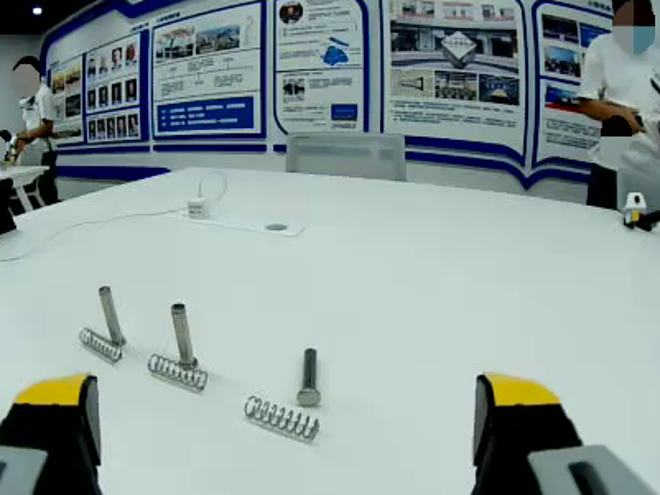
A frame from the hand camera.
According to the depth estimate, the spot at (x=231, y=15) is 2.12 m from the camera.
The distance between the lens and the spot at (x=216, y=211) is 0.71 m.
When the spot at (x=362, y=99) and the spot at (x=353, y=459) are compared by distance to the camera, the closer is the spot at (x=353, y=459).
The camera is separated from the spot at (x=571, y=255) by 0.51 m.
